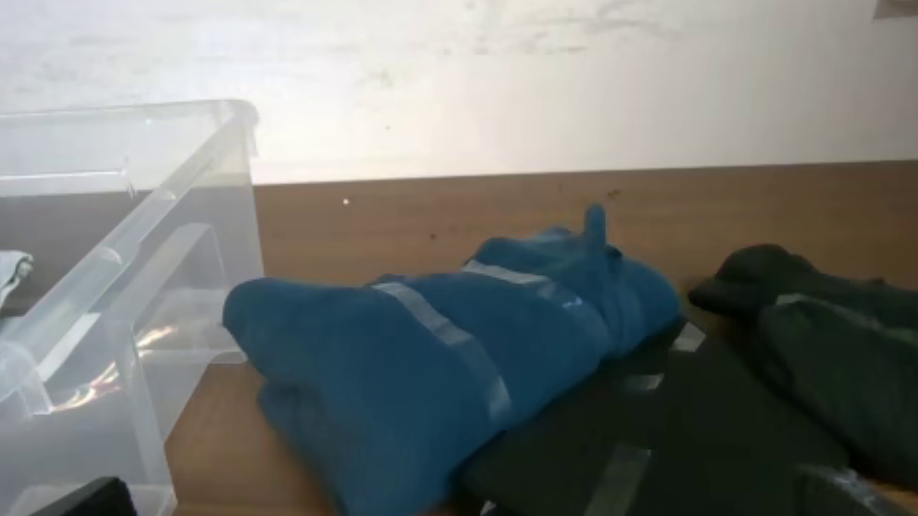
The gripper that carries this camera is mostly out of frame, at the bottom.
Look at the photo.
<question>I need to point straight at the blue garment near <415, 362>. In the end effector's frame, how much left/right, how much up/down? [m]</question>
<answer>0.010 m to the left; 0.070 m down</answer>
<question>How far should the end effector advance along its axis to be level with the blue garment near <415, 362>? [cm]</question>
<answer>~15.4 cm</answer>
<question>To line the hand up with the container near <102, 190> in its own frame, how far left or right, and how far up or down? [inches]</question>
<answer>8.2 in to the left; 1.6 in down</answer>
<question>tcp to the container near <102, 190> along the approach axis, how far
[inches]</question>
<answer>~11.9 in</answer>
